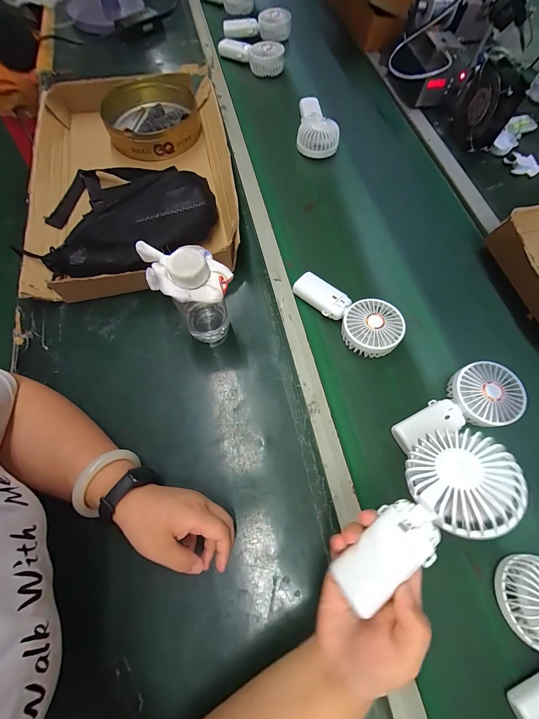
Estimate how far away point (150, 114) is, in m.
0.565
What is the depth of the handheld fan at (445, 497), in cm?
24.8
